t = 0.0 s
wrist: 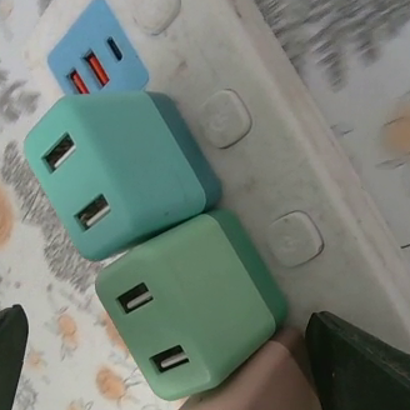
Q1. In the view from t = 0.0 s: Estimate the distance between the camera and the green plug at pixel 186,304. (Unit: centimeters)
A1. It's about 12.8 centimeters away.

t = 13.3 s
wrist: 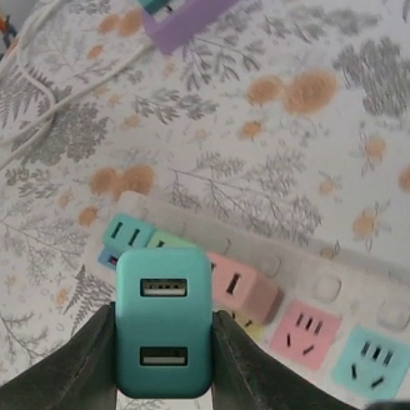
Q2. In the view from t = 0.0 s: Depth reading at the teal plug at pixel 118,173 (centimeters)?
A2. Looks like 13.0 centimeters.

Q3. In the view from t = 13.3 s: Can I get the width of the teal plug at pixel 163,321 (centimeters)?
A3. That'd be about 2.5 centimeters.

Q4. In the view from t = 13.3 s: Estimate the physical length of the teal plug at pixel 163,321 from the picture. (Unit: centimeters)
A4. Looks like 3.9 centimeters.

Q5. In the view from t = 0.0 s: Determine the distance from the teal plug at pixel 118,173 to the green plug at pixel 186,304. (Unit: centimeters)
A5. Estimated: 3.9 centimeters.

